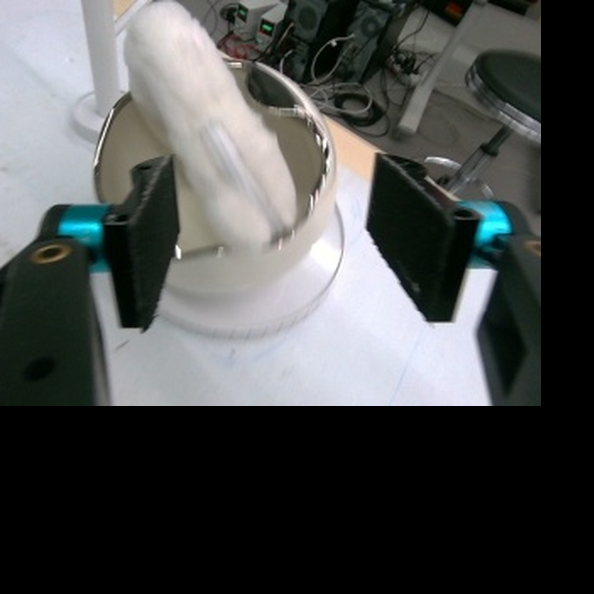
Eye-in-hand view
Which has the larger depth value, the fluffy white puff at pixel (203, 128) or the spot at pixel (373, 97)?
It would be the spot at pixel (373, 97).
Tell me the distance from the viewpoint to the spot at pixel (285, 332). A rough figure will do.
It's about 23 cm away.
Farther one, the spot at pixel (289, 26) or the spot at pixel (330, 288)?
The spot at pixel (289, 26), I'd say.
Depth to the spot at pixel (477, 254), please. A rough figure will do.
About 9 cm.
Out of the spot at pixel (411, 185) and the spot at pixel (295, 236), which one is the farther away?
It's the spot at pixel (295, 236).
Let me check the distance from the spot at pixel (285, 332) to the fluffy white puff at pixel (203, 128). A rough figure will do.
My estimate is 15 cm.
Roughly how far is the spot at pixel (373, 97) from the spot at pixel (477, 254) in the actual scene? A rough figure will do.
It's about 166 cm.
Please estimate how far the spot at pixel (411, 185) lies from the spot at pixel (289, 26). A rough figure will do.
I'd say 156 cm.
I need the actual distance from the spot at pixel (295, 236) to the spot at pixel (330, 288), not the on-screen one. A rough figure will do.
It's about 11 cm.
